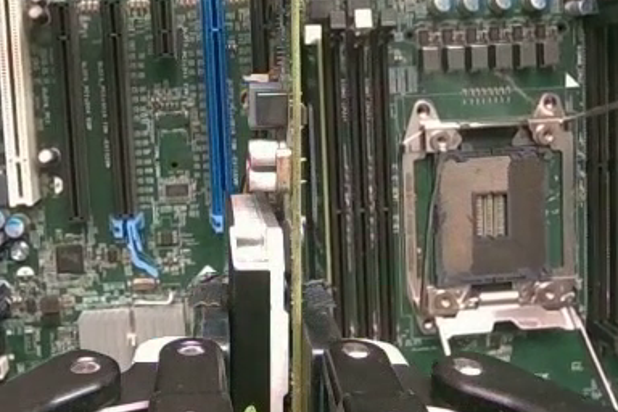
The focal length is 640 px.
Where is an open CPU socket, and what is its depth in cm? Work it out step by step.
Location: (490, 210)
Edges: (485, 121), (496, 322)
Size in the image = sqrt((496 - 485)^2 + (322 - 121)^2) = 201 px
Actual size: about 8.6 cm
Distance from the camera = focal length * actual size / size in the image = 640 * 8.6 / 201 = 27.4 cm
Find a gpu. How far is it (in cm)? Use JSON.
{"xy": [259, 284], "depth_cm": 12.6}
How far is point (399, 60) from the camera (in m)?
0.27
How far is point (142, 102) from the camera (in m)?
0.27
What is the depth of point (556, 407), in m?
0.09
